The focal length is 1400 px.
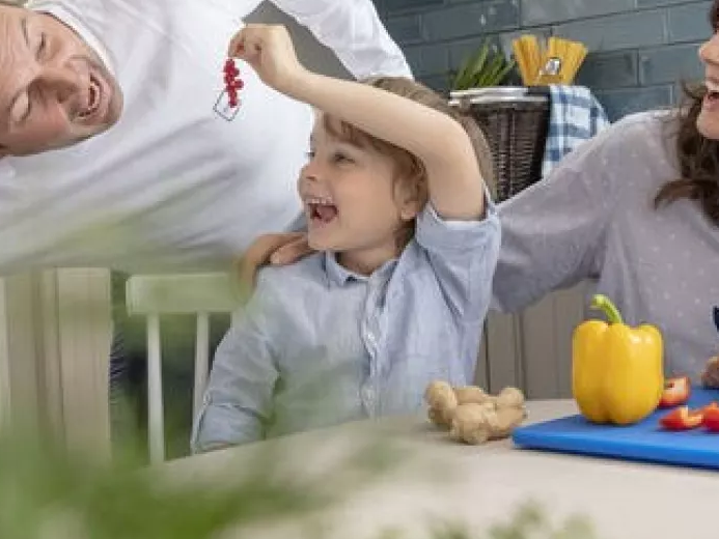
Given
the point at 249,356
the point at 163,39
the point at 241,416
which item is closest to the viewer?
the point at 241,416

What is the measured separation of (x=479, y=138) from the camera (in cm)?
212

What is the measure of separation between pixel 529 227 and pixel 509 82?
1548mm

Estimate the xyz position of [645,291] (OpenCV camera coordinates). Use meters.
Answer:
(0.40, 0.03, 1.96)

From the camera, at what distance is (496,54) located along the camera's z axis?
3.52 metres

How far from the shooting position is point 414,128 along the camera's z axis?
1.80 m

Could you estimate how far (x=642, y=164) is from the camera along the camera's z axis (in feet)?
6.59

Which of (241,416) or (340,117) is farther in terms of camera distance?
(340,117)

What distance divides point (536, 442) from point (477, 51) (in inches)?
99.0

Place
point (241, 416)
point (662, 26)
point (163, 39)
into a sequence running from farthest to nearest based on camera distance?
point (662, 26) > point (163, 39) > point (241, 416)

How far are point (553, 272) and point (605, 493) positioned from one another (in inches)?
38.0

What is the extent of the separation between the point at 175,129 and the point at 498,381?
3.71 ft

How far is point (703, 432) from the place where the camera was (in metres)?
1.31

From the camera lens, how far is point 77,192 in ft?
8.11

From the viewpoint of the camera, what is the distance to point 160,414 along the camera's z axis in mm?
332

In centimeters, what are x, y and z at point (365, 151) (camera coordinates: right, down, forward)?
(1, -16, 193)

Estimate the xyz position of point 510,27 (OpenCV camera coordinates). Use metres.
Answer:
(0.40, -0.64, 3.67)

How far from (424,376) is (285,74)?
443mm

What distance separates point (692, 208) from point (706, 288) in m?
0.12

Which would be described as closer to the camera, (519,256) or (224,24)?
(519,256)

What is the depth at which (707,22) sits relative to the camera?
10.5 feet

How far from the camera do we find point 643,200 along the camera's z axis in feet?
6.51
